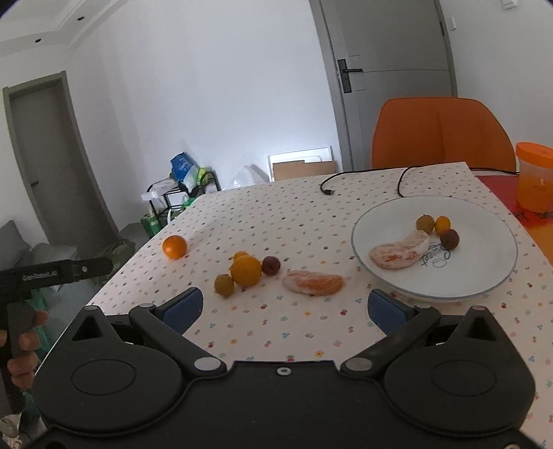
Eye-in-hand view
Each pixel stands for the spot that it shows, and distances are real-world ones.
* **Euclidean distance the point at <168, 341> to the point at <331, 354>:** 18cm.
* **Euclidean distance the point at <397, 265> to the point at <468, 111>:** 67cm.
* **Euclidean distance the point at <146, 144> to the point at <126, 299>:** 212cm.
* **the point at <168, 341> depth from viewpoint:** 6cm.
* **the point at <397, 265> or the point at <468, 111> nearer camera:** The point at <397, 265>.
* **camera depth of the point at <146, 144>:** 200cm.
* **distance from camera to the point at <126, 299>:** 34cm.
